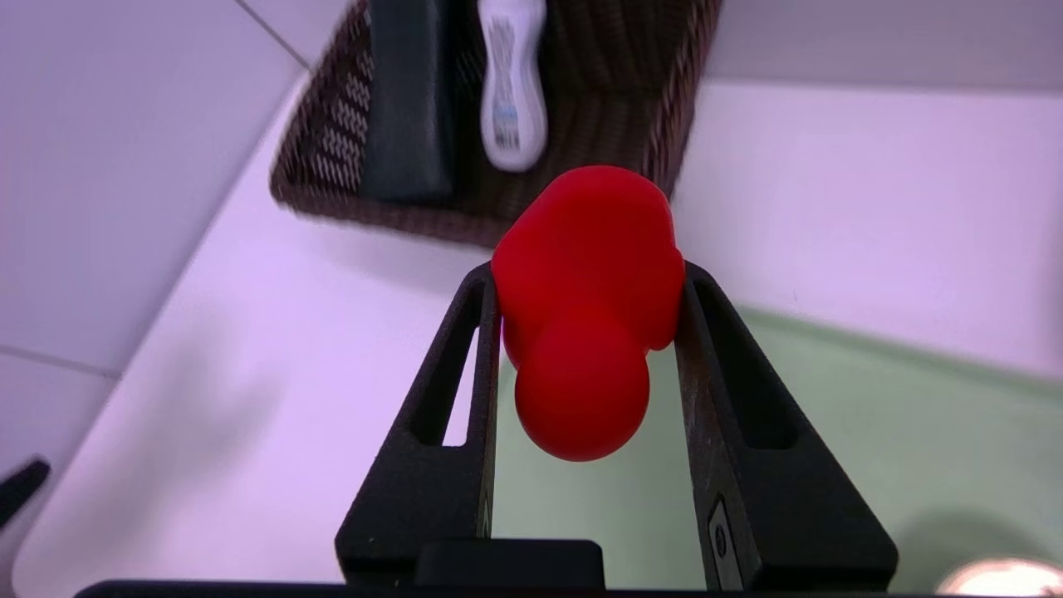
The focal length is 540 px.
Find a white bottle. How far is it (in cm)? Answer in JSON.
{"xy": [515, 81], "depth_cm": 35.3}
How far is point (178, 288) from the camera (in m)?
0.563
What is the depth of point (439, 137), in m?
0.354
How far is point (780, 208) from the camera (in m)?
0.339
